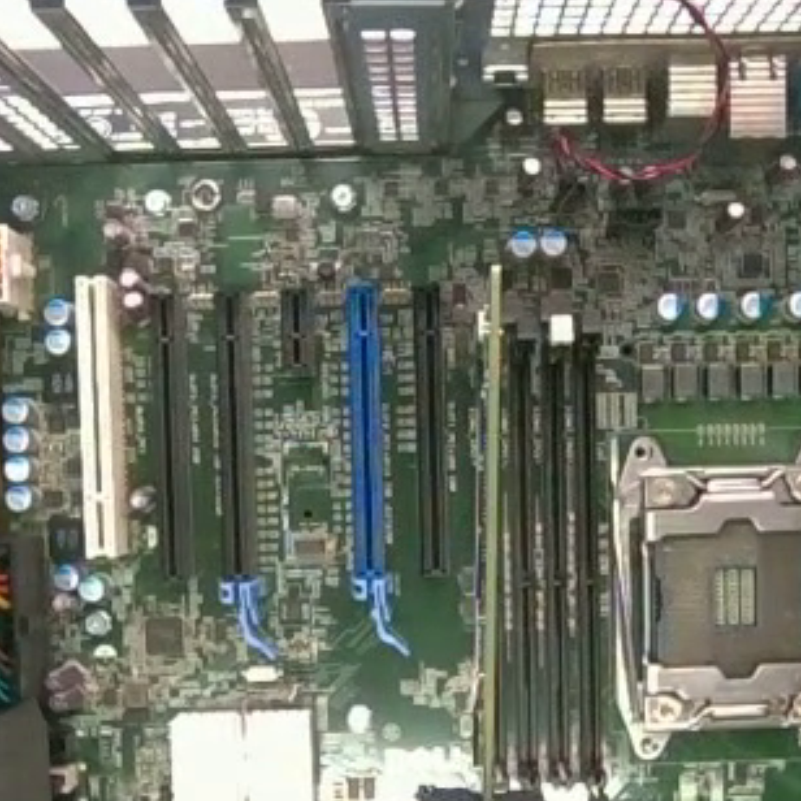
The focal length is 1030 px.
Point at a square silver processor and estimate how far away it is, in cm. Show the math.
Pixel: (737, 609)
Opposite edges: (731, 467), (743, 727)
Apparent span = √((743 − 731)² + (727 − 467)²) = 260 px
True span ≈ 8.3 cm
Distance = focal length × true span / apparent span = 1030 × 8.3 / 260 = 32.9 cm
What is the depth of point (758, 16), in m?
0.273
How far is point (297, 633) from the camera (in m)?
0.328
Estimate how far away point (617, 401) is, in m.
0.325
